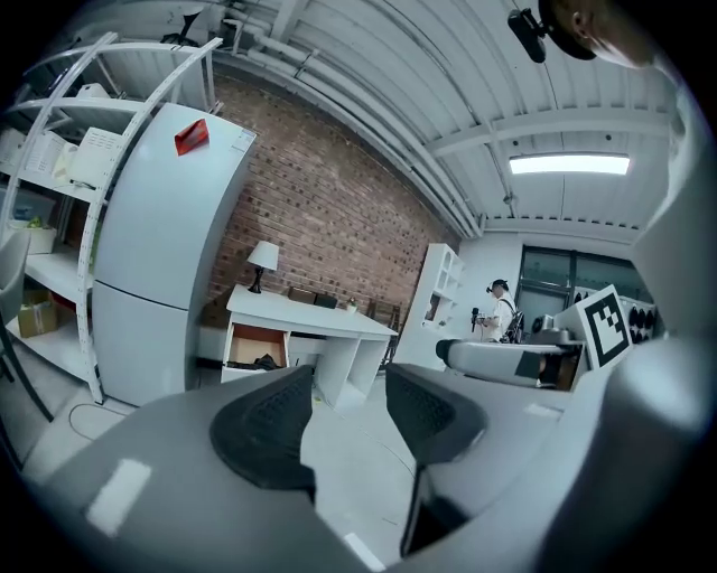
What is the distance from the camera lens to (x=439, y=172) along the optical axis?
1.67 metres

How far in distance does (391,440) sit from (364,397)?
0.49 m

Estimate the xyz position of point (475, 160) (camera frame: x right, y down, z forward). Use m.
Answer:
(1.584, -1.648, 1.661)

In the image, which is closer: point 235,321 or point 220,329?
point 235,321

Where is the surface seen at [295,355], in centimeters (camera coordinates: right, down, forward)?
(-55.0, 64.4, 142.1)

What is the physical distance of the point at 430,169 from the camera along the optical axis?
5.798 ft

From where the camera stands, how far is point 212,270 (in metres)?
1.01

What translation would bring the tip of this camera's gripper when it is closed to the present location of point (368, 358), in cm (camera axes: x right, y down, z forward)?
(10.2, 62.2, 134.9)

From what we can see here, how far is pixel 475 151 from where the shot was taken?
153.2 centimetres

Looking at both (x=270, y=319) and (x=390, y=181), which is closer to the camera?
(x=270, y=319)

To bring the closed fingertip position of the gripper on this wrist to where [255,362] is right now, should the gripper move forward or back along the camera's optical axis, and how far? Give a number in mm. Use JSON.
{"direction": "forward", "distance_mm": 612}

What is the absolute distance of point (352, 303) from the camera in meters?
1.63

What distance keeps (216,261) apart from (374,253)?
1488mm

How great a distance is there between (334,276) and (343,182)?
92.7cm

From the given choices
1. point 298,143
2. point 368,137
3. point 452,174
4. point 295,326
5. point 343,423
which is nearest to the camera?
point 295,326

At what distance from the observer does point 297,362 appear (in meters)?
1.44

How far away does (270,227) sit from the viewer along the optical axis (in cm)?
121.1

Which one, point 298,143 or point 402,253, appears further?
point 402,253

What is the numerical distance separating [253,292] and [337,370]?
0.88m

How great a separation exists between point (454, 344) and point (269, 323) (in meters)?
0.88

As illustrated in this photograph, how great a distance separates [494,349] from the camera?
10.3 centimetres

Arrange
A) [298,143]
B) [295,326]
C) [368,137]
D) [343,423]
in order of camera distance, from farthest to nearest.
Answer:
[368,137], [298,143], [343,423], [295,326]

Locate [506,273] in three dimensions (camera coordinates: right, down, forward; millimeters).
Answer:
(2617, -190, 2360)

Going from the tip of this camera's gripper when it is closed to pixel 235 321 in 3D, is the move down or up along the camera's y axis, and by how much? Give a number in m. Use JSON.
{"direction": "down", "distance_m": 0.130}

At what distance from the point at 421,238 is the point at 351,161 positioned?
4.685ft

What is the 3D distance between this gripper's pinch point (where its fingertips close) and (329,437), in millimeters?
1244

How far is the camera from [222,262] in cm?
104.6
